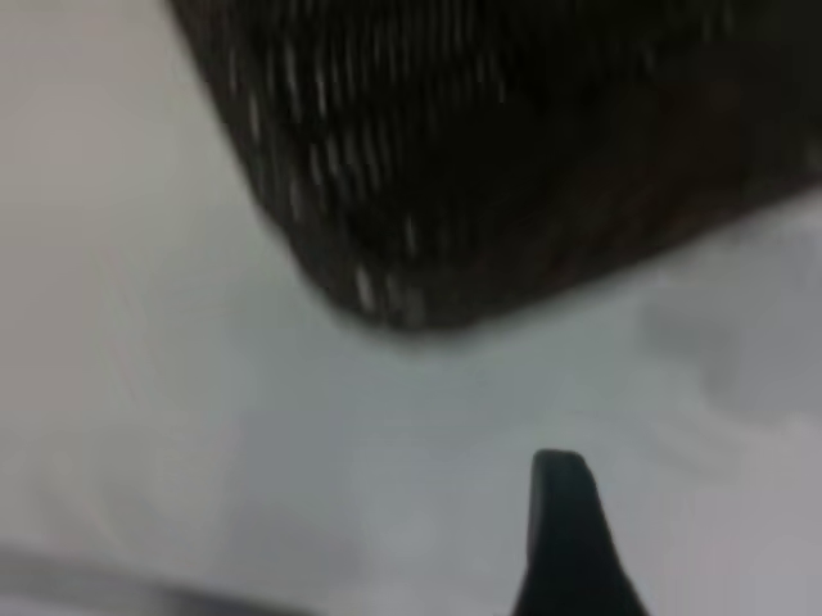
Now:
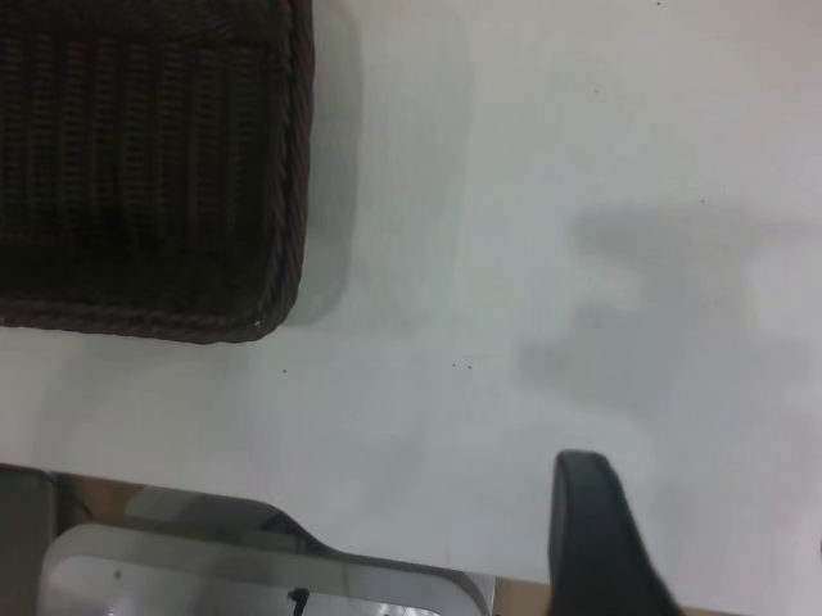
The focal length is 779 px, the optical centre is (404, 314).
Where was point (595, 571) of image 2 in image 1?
on the gripper
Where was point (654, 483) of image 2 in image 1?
out of view
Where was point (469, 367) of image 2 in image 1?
out of view
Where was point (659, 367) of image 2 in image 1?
out of view
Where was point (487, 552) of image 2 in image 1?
out of view
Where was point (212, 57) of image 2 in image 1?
out of view
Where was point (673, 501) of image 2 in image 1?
out of view
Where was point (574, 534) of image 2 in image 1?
on the gripper
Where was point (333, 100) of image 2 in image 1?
out of view
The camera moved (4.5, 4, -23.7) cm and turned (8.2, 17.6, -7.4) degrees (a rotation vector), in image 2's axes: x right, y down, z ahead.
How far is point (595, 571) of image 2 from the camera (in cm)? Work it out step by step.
Same point in image 1: it moves with the camera, so can't triangulate
Estimated depth ~ 9.0 cm
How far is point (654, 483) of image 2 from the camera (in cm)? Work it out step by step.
Same point in image 1: out of view, so can't triangulate
Estimated depth ~ 45.9 cm
